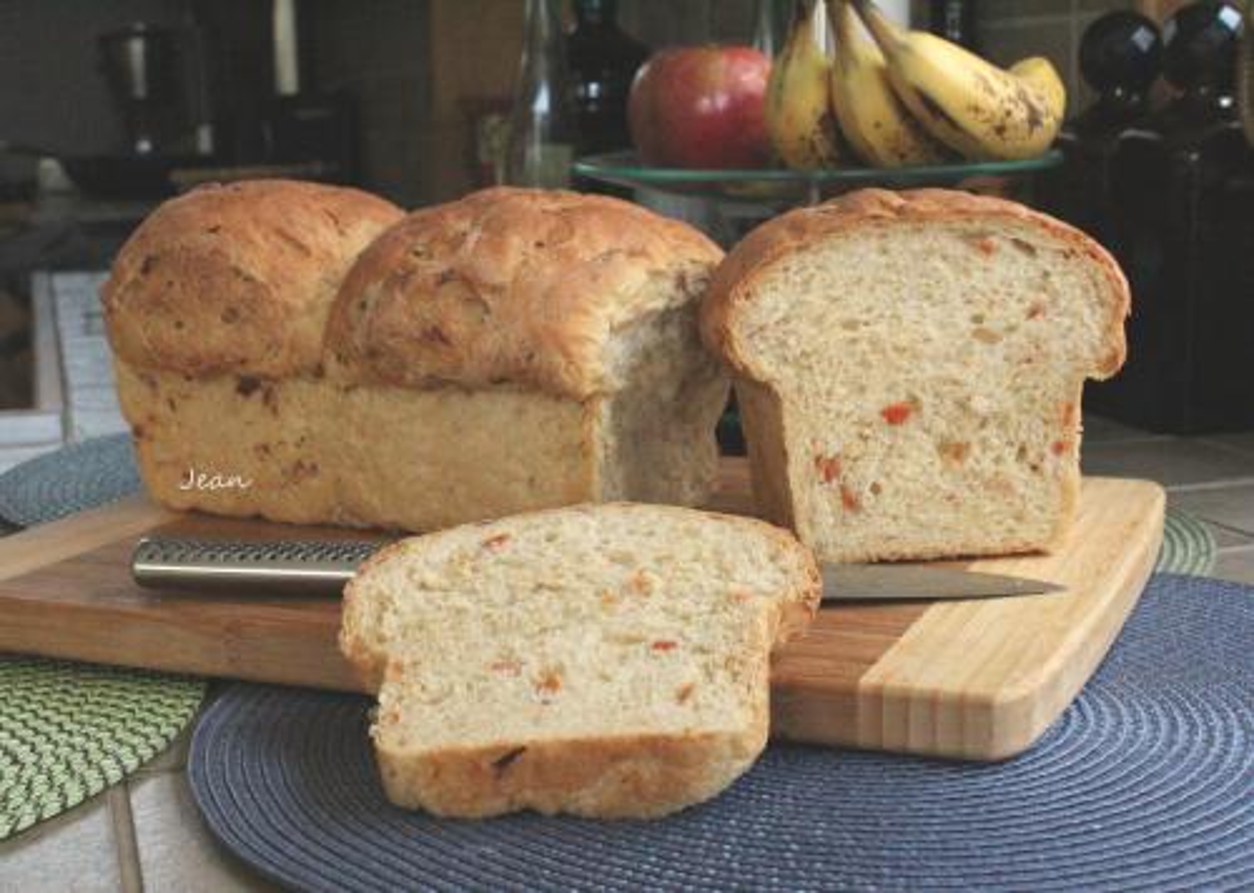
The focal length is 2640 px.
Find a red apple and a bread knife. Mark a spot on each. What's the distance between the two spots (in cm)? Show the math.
Red apple: at (700, 109), depth ≈ 127.4 cm
Bread knife: at (342, 568), depth ≈ 93.1 cm
Difference in the image plane ≈ 24.7 cm
Depth difference = 127.4 - 93.1 = 34.3 cm
Distance = √(difference in the image plane² + depth difference²) = √(24.7² + 34.3²) = 42.3 cm
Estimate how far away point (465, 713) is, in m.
0.811
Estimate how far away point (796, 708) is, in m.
0.842
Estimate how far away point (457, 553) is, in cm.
88.1
